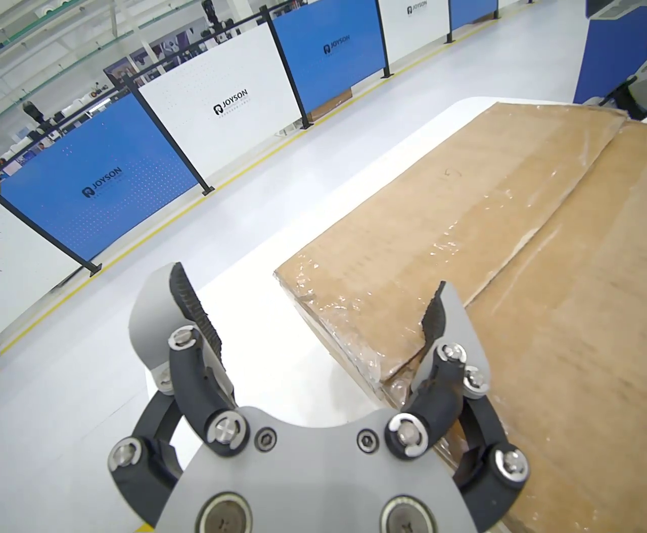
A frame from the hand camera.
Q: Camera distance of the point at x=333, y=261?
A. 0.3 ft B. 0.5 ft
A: B. 0.5 ft
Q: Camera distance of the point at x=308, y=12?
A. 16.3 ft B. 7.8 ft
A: B. 7.8 ft
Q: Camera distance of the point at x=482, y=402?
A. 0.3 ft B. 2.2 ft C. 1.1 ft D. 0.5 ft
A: A. 0.3 ft
